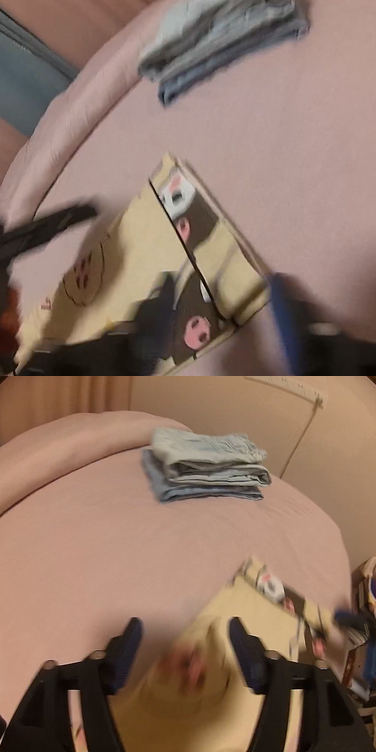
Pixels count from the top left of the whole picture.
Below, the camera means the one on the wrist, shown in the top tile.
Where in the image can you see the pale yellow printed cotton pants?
(155, 267)

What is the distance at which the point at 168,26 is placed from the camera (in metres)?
0.400

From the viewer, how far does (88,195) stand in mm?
395

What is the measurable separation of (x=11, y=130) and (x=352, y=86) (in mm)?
1653

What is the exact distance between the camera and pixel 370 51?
172 mm

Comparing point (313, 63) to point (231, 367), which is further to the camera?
point (313, 63)

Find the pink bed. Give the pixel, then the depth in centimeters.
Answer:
[372, 149], 13.2 centimeters

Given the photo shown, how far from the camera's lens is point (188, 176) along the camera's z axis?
219mm

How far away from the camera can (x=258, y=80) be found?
258 mm

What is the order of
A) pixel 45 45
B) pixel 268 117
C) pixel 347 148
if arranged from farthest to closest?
pixel 45 45, pixel 268 117, pixel 347 148

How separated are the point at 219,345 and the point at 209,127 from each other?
207mm

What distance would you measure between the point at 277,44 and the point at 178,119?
164 mm

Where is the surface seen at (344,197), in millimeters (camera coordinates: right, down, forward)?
(90, 4, 130)

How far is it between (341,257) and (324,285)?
1.7 cm

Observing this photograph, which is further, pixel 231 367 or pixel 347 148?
pixel 347 148

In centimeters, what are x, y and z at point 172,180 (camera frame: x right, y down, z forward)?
(-1.3, -0.6, 22.7)

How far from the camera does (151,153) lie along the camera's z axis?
318 mm

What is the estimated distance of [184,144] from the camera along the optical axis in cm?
27.8

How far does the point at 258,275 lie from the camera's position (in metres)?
0.138
